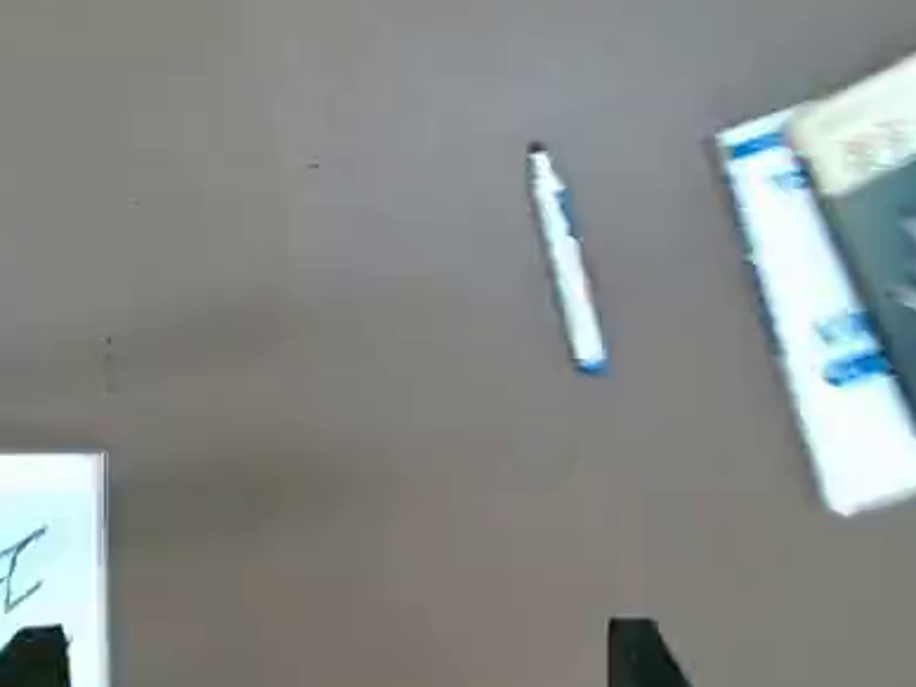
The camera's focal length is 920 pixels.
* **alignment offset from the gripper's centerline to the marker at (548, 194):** right by 3.7 in and up by 3.0 in
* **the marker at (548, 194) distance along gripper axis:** 15.0 in
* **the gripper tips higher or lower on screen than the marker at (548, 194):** lower
